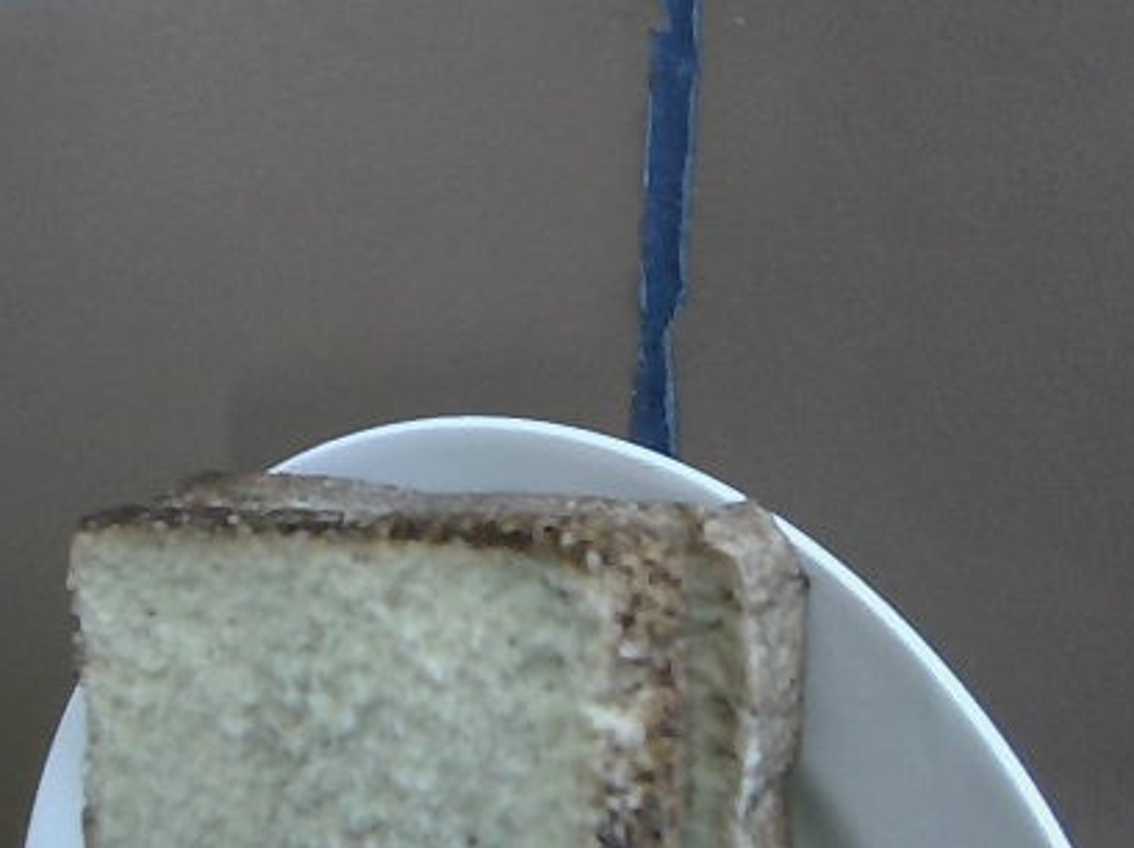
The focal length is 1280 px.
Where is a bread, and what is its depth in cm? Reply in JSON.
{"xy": [408, 727], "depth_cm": 15.6}
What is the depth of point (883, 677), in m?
0.17
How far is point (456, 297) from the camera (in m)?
0.25
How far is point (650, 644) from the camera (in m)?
0.15
